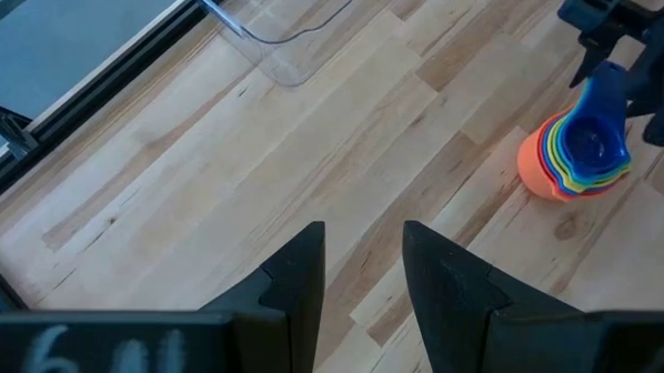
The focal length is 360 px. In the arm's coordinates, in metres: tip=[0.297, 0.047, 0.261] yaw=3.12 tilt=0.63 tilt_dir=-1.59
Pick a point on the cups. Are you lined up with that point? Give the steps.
Cups: at (572, 155)
Going straight down, the gripper lands at: (347, 267)
Error right in the image ~ 0.203 m
Error up in the image ~ 0.094 m
Image right, in the arm's axes = (cos(yaw), sin(yaw)) = (cos(3.12), sin(3.12)) = (-1.000, 0.022)
Image up, in the arm's axes = (-sin(yaw), cos(yaw)) = (-0.022, -1.000)
Move = error right * image right + error up * image up = 0.203 * (-1.000, 0.022) + 0.094 * (-0.022, -1.000) = (-0.205, -0.090) m
Target = tip + move = (0.297, 0.047) + (-0.205, -0.090) = (0.092, -0.043) m
Distance to move = sqrt((-0.205)**2 + (-0.090)**2) = 0.224 m
Lined up (within 0.02 m)? 0.224 >= 0.02, so no
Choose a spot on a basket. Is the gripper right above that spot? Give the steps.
Basket: at (278, 18)
Going straight down, the gripper lands at: (347, 267)
Error right in the image ~ -0.081 m
Error up in the image ~ 0.294 m
Image right, in the arm's axes = (cos(yaw), sin(yaw)) = (cos(3.12), sin(3.12)) = (-1.000, 0.022)
Image up, in the arm's axes = (-sin(yaw), cos(yaw)) = (-0.022, -1.000)
Move = error right * image right + error up * image up = -0.081 * (-1.000, 0.022) + 0.294 * (-0.022, -1.000) = (0.075, -0.296) m
Target = tip + move = (0.297, 0.047) + (0.075, -0.296) = (0.372, -0.249) m
Distance to move = sqrt(0.075**2 + (-0.296)**2) = 0.305 m
Lined up (within 0.02 m)? 0.305 >= 0.02, so no
